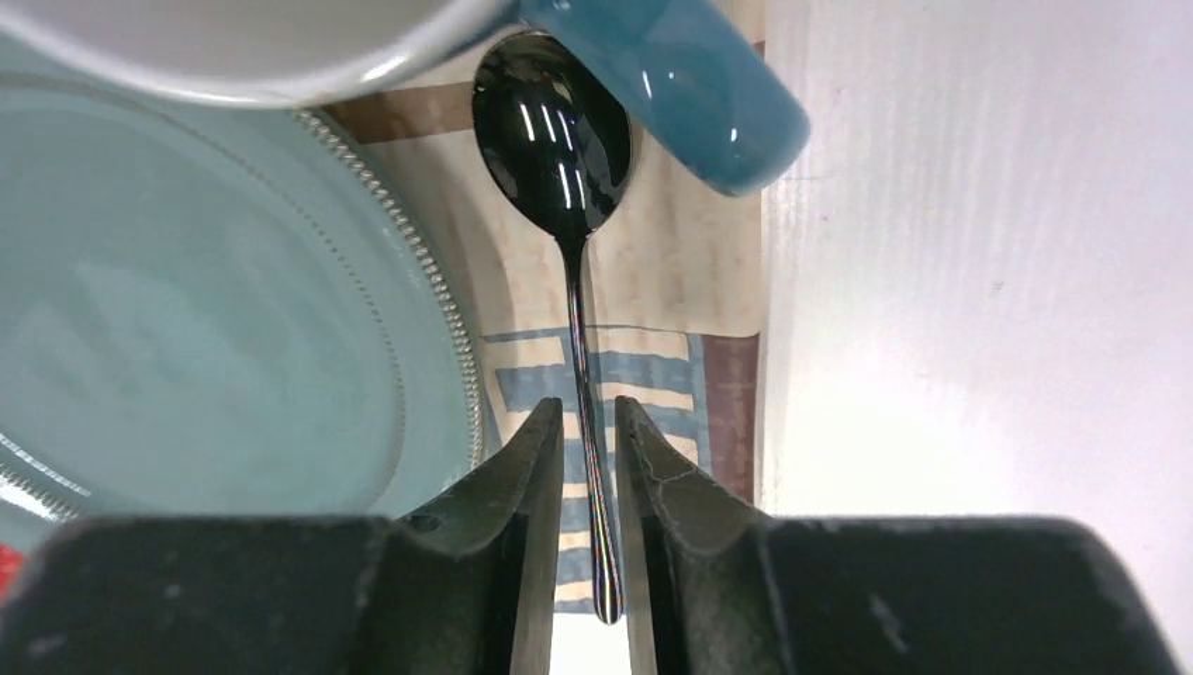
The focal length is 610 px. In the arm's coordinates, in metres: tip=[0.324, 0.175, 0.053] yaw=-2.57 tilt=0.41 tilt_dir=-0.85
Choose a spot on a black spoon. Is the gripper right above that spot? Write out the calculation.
Black spoon: pixel (549, 118)
Spot straight below the gripper: (596, 333)
Offset right in the image ~ -0.010 m
Offset up in the image ~ 0.064 m
Image right, in the arm's axes = (cos(yaw), sin(yaw)) = (cos(-2.57), sin(-2.57)) = (-0.841, -0.541)
Image up, in the arm's axes = (-sin(yaw), cos(yaw)) = (0.541, -0.841)
Move = offset right * image right + offset up * image up = -0.010 * (-0.841, -0.541) + 0.064 * (0.541, -0.841) = (0.043, -0.048) m
Target = tip + move = (0.324, 0.175) + (0.043, -0.048) = (0.367, 0.127) m
Length of the move = sqrt(0.043**2 + (-0.048)**2) = 0.064 m
Lined up (within 0.02 m)? 0.064 >= 0.02, so no
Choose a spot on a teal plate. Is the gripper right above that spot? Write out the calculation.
Teal plate: pixel (238, 362)
Spot straight below the gripper: (596, 333)
Offset right in the image ~ -0.113 m
Offset up in the image ~ -0.012 m
Image right, in the arm's axes = (cos(yaw), sin(yaw)) = (cos(-2.57), sin(-2.57)) = (-0.841, -0.541)
Image up, in the arm's axes = (-sin(yaw), cos(yaw)) = (0.541, -0.841)
Move = offset right * image right + offset up * image up = -0.113 * (-0.841, -0.541) + (-0.012) * (0.541, -0.841) = (0.089, 0.071) m
Target = tip + move = (0.324, 0.175) + (0.089, 0.071) = (0.413, 0.246) m
Length of the move = sqrt(0.089**2 + 0.071**2) = 0.114 m
Lined up (within 0.02 m)? 0.114 >= 0.02, so no
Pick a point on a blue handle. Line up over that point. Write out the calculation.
Blue handle: pixel (664, 52)
Spot straight below the gripper: (596, 333)
Offset right in the image ~ 0.013 m
Offset up in the image ~ 0.081 m
Image right, in the arm's axes = (cos(yaw), sin(yaw)) = (cos(-2.57), sin(-2.57)) = (-0.841, -0.541)
Image up, in the arm's axes = (-sin(yaw), cos(yaw)) = (0.541, -0.841)
Move = offset right * image right + offset up * image up = 0.013 * (-0.841, -0.541) + 0.081 * (0.541, -0.841) = (0.033, -0.075) m
Target = tip + move = (0.324, 0.175) + (0.033, -0.075) = (0.357, 0.100) m
Length of the move = sqrt(0.033**2 + (-0.075)**2) = 0.082 m
Lined up before moving (within 0.02 m)? 0.082 >= 0.02, so no
